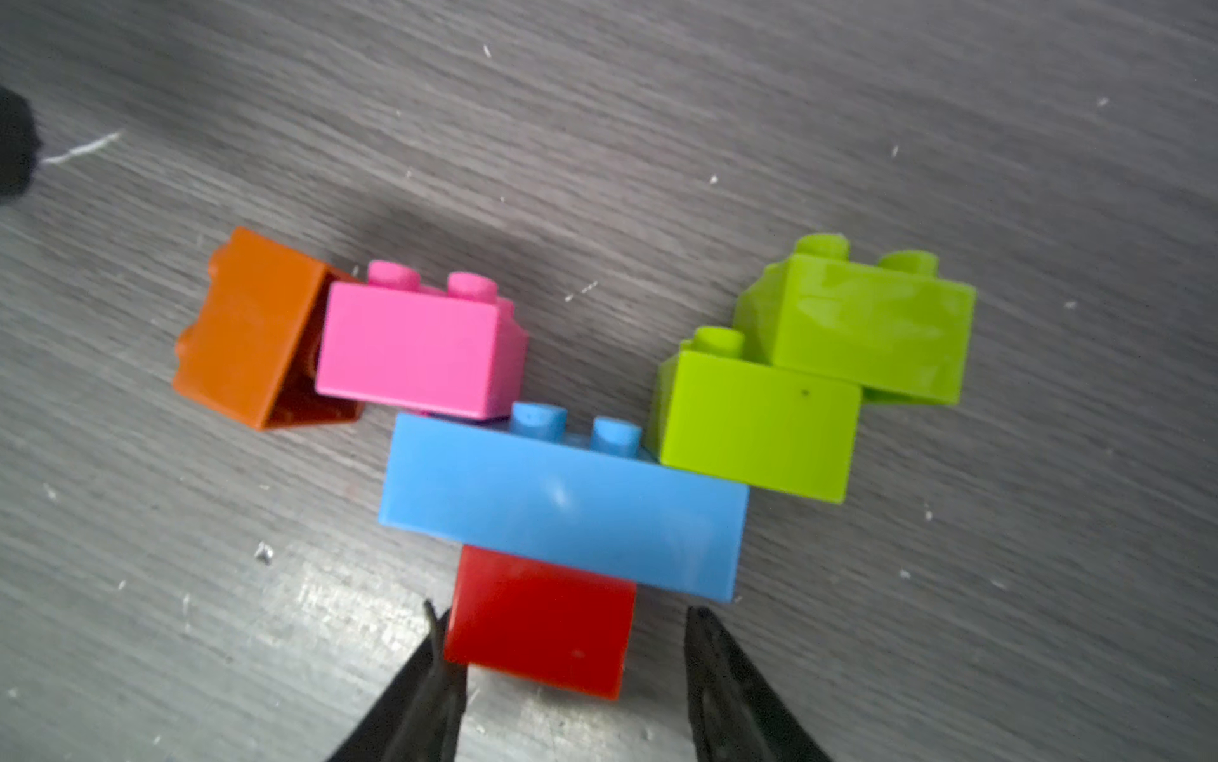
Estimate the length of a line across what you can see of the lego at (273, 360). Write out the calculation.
Real size: about 3.1 cm
Edge pixels: (246, 424), (318, 261)
Apparent size = sqrt((318 - 246)^2 + (424 - 261)^2) = 178 px
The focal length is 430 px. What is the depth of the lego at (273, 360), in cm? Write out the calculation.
Distance from the camera = focal length * real size / apparent size = 430 * 3.1 / 178 = 7.5 cm
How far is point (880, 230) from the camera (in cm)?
10.1
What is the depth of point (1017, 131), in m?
0.100
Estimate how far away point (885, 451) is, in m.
0.099
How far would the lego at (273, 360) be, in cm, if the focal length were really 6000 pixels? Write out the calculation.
Distance from the camera = focal length * real size / apparent size = 6000 * 3.1 / 178 = 104.5 cm
